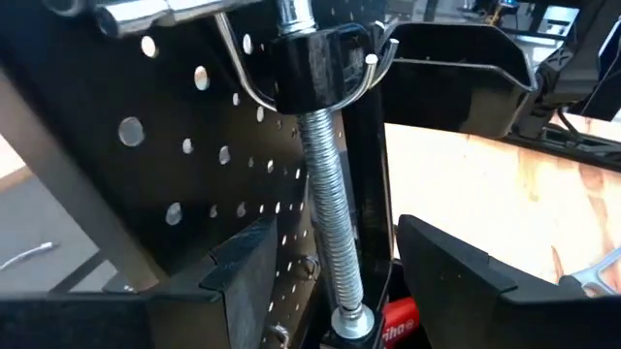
Ignoring sideways offset, the red-handled screwdriver at pixel (393, 316) is ahead of the fingertips along the tool axis by 6.2 cm.
Getting the TCP in line with the red-handled screwdriver at pixel (393, 316) takes 4.1 cm to the right and 9.7 cm down.
The sideways correction needed to align the end effector with the black C-clamp at pixel (320, 68) is 0.8 cm to the left.
